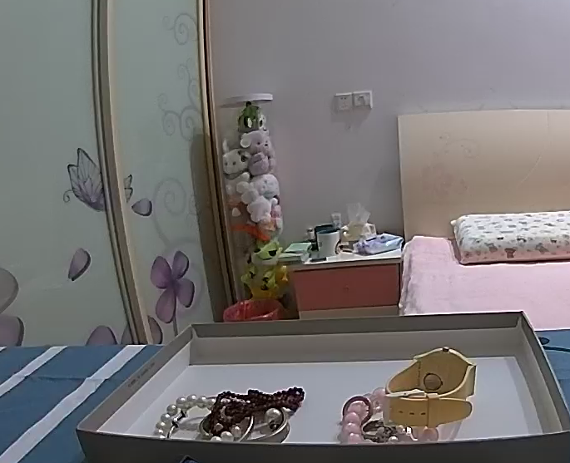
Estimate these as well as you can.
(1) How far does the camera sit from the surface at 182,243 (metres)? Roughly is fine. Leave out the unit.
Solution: 2.1
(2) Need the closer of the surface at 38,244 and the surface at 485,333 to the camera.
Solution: surface at 485,333
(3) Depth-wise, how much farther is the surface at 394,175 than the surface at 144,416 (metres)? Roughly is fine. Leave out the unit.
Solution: 1.9
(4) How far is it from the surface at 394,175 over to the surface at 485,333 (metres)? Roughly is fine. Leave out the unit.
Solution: 1.9
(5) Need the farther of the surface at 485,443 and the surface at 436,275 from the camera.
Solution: surface at 436,275
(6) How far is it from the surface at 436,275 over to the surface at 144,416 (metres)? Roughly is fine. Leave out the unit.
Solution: 1.4
